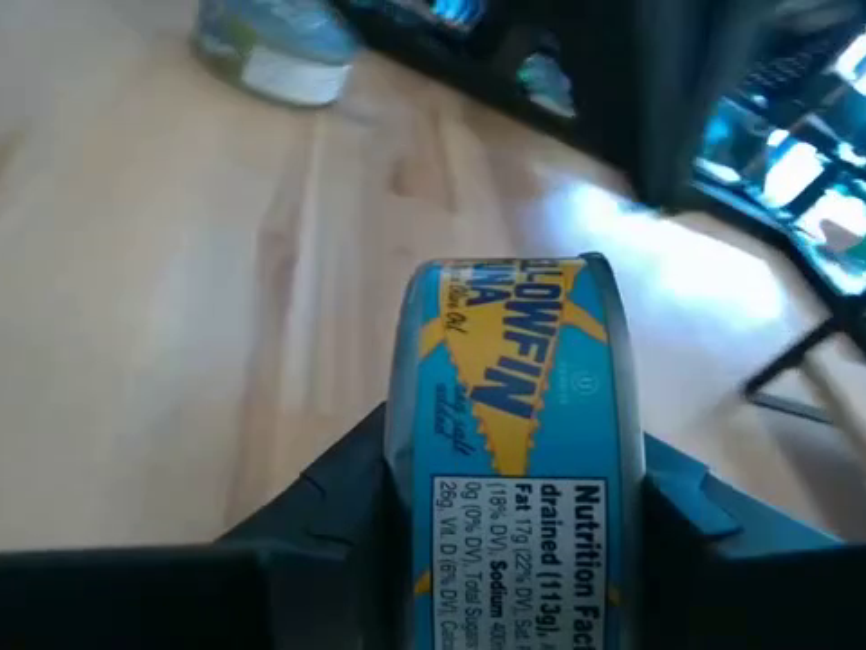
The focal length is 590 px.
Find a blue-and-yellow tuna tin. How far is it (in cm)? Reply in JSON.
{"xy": [518, 416], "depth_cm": 7.6}
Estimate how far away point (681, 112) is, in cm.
14.5
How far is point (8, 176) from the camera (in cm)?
19.6
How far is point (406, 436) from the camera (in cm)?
7.7
